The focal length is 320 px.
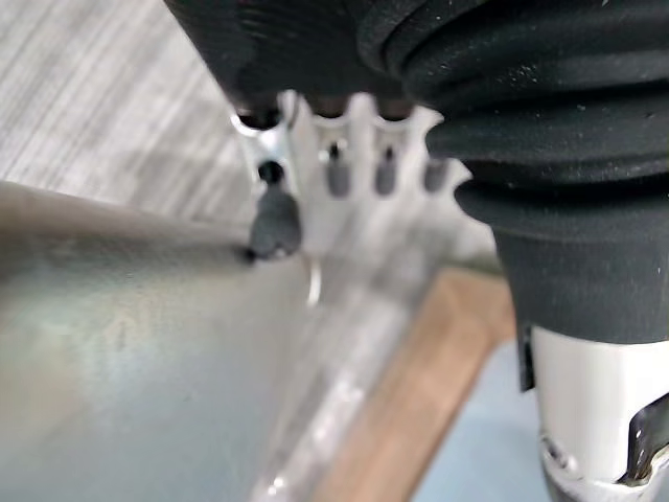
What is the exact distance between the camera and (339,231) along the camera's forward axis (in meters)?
0.501

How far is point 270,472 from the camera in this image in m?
0.522

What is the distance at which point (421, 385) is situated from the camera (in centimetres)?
45.9

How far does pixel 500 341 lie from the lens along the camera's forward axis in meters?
0.387

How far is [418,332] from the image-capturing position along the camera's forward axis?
1.719 ft

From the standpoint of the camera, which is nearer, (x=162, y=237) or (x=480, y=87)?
(x=480, y=87)

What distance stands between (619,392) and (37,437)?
0.388ft

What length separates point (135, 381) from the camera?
7.0 cm

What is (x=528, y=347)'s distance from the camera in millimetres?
87

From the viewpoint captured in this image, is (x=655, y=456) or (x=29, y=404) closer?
(x=29, y=404)

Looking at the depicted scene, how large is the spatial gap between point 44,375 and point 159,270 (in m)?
0.030

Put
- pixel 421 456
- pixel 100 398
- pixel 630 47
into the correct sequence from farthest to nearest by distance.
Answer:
1. pixel 421 456
2. pixel 100 398
3. pixel 630 47

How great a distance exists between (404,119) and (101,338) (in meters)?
0.119

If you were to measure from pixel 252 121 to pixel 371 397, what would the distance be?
0.521 meters

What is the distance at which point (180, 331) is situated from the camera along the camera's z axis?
0.091 meters

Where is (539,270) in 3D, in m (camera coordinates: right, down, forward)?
(0.045, 0.002, 0.072)

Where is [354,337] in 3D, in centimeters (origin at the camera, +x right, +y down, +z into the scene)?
(1.8, 12.8, 52.9)

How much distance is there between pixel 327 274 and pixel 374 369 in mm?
189

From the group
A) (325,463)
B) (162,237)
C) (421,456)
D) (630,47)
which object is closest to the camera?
(630,47)

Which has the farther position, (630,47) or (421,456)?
(421,456)

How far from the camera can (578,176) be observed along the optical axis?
2.21 inches

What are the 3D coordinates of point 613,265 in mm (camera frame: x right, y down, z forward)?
(53, 1, 62)
